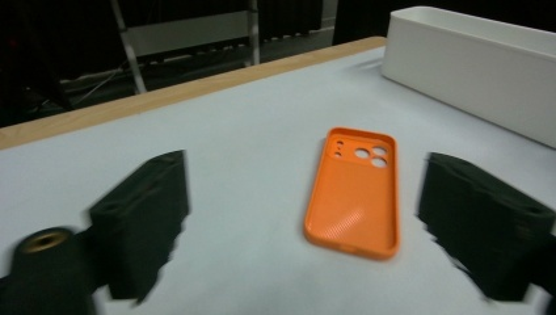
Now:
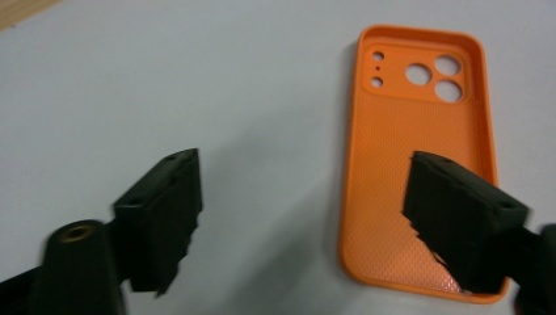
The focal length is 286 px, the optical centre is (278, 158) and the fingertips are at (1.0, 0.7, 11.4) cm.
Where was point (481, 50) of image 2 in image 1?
[395, 143]
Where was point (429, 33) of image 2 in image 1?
[368, 134]
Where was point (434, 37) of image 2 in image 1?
[372, 136]
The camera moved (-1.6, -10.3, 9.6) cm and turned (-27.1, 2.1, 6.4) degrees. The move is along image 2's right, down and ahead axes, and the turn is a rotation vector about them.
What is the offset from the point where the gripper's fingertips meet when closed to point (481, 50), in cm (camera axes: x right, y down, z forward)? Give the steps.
In image 1: (395, 143)
Lens distortion: small
Corrected for the turn = (395, 143) rotated by (27.1, -2.1, -6.4) degrees = (390, -22)
Shift in x = 390 - 481 = -91 px
Pixels from centre = 390 - 278 = 112 px
Depth = (focal length * move right - pixels from centre * move ahead) / shift = (286 * (-1.6) - 112 * 9.6) / (-91) = (-457.6 - 1075.2) / (-91) = -1532.8 / (-91) = 16.8 cm
Right of the camera ≈ 12.1 cm
Down from the camera ≈ -6.4 cm
From the fingertips = (right, down, depth) - fingertips = (12.1, -6.4, 16.8) - (1.0, 0.7, 11.4) = (11.1, -7.1, 5.4) cm
Between the fingers? no
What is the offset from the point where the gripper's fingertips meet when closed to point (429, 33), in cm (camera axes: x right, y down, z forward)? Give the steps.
In image 1: (368, 134)
Lens distortion: small
Corrected for the turn = (368, 134) rotated by (27.1, -2.1, -6.4) degrees = (359, -31)
Shift in x = 359 - 429 = -70 px
Pixels from centre = 359 - 278 = 81 px
Depth = (focal length * move right - pixels from centre * move ahead) / shift = (286 * (-1.6) - 81 * 9.6) / (-70) = (-457.6 - 777.6) / (-70) = -1235.2 / (-70) = 17.6 cm
Right of the camera ≈ 9.4 cm
Down from the camera ≈ -7.8 cm
From the fingertips = (right, down, depth) - fingertips = (9.4, -7.8, 17.6) - (1.0, 0.7, 11.4) = (8.4, -8.5, 6.2) cm
Between the fingers? no
